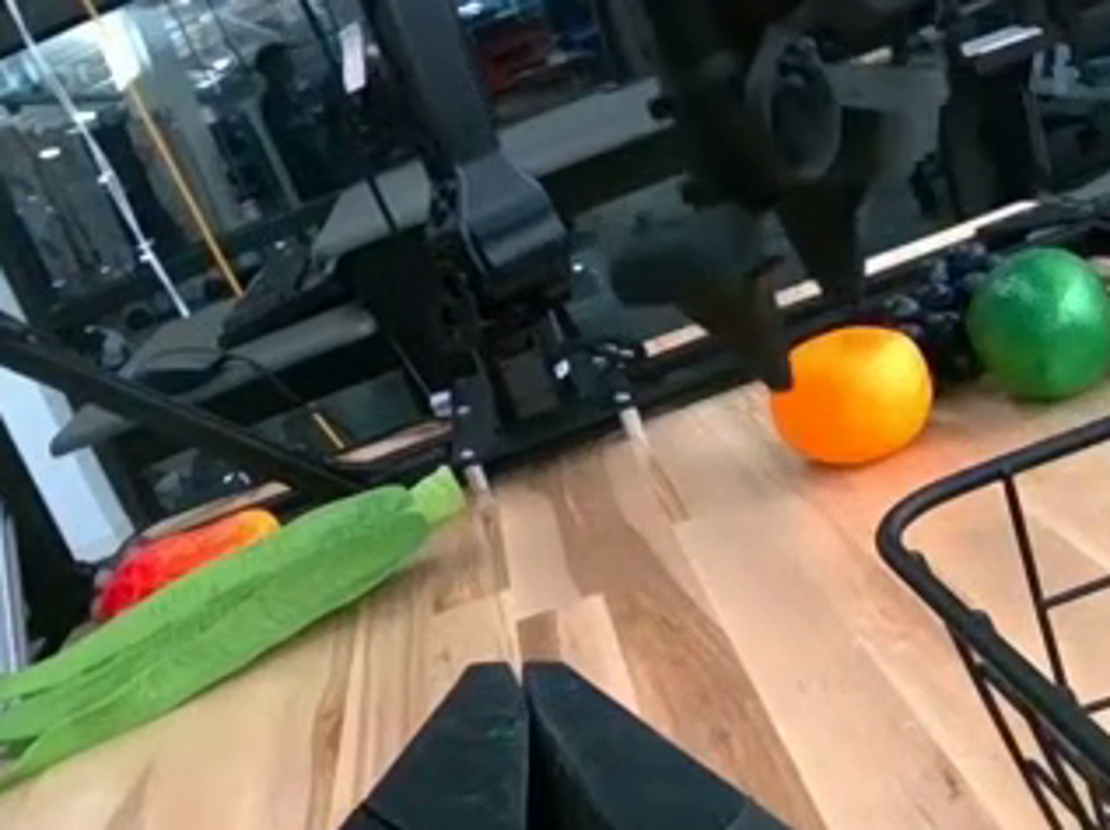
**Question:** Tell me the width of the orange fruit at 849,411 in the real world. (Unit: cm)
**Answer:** 7.3

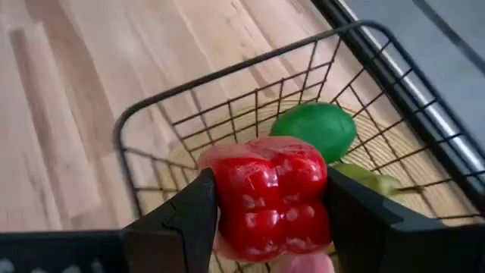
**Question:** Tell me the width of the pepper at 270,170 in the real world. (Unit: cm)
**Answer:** 4.0

